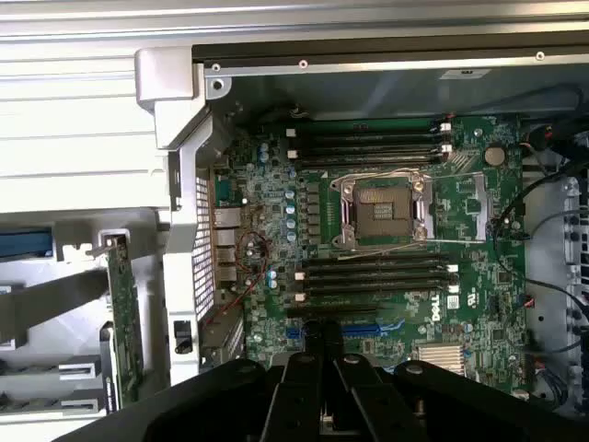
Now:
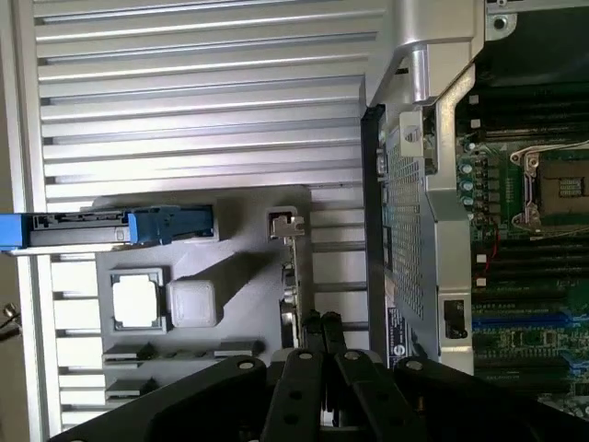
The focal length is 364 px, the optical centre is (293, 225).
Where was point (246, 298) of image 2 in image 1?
[95, 313]
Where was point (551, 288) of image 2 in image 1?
[368, 301]
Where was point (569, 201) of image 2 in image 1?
[382, 223]
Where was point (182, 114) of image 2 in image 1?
[38, 140]
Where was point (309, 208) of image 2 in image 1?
[155, 229]
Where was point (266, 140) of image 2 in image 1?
[116, 165]
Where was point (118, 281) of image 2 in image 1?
out of view
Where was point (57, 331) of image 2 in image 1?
out of view
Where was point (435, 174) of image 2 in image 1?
[180, 210]
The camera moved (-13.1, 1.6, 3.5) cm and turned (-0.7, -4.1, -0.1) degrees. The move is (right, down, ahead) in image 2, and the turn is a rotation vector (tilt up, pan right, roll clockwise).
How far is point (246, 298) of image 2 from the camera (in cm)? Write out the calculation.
Same point in image 1: (95, 313)
Lens distortion: small
Corrected for the turn = (95, 313) rotated by (0.7, 4.1, 0.1) degrees = (128, 305)
Shift in x = 128 - 246 = -118 px
Pixels from centre = 128 - 293 = -165 px
Depth = (focal length * move right - pixels from centre * move ahead) / shift = (364 * (-13.1) - (-165) * 3.5) / (-118) = (-4768.4 - (-577.5)) / (-118) = -4190.9 / (-118) = 35.5 cm
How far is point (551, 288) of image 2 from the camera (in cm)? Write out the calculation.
Same point in image 1: (368, 301)
Lens distortion: small
Corrected for the turn = (368, 301) rotated by (0.7, 4.1, 0.1) degrees = (395, 298)
Shift in x = 395 - 551 = -156 px
Pixels from centre = 395 - 293 = 102 px
Depth = (focal length * move right - pixels from centre * move ahead) / shift = (364 * (-13.1) - 102 * 3.5) / (-156) = (-4768.4 - 357) / (-156) = -5125.4 / (-156) = 32.9 cm
